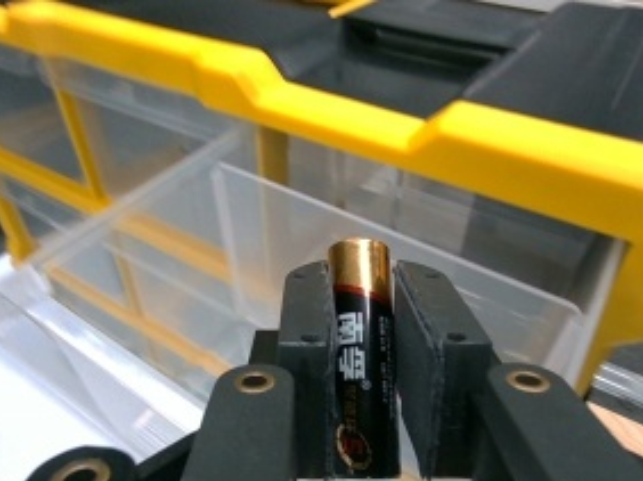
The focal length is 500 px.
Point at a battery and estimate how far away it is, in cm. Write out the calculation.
Location: (359, 267)
Edges: (361, 240), (366, 477)
Apparent size = √((366 - 361)² + (477 - 240)²) = 237 px
Actual size ≈ 5.2 cm
Depth = focal length × actual size / apparent size = 500 × 5.2 / 237 = 11.0 cm
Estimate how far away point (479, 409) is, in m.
0.074
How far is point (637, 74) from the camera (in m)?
0.153
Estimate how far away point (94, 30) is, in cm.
19.0
